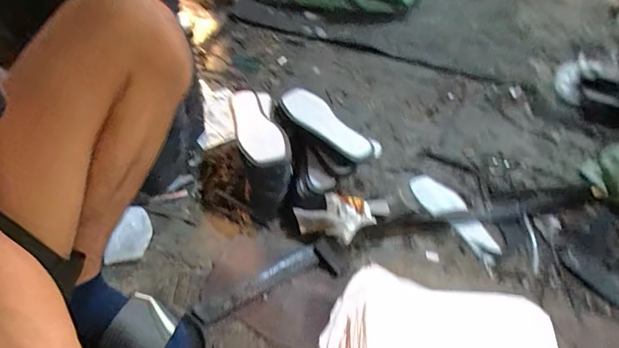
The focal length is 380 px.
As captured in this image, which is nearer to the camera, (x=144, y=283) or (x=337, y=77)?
(x=144, y=283)

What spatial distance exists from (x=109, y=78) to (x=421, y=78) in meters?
1.129

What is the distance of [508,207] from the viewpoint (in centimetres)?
84.4

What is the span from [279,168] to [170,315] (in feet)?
1.053

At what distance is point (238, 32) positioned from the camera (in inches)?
55.38

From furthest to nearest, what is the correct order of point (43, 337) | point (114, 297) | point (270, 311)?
point (270, 311) > point (114, 297) > point (43, 337)

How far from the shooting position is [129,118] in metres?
0.399

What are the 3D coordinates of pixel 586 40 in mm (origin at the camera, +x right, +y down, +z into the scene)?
(826, -397, 1120)

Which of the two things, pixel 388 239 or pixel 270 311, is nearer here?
pixel 270 311

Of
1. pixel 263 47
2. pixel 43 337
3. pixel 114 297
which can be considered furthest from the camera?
pixel 263 47

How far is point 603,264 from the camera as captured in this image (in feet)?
2.451

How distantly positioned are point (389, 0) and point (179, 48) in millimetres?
1124

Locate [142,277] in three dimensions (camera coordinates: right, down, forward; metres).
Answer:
(-0.277, 0.171, 0.621)

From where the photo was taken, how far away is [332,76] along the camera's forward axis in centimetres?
118.8

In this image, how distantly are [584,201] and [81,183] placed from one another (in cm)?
99.0

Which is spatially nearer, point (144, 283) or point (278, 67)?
point (144, 283)

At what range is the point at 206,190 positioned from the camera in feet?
2.698

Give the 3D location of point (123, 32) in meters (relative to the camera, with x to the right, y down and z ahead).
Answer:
(-0.181, -0.138, 0.364)

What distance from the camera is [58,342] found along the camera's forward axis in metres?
0.323

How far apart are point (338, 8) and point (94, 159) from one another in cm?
133.2

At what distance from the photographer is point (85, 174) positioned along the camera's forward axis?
0.416 meters

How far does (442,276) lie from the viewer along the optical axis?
0.716 metres

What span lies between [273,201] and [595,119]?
0.937m
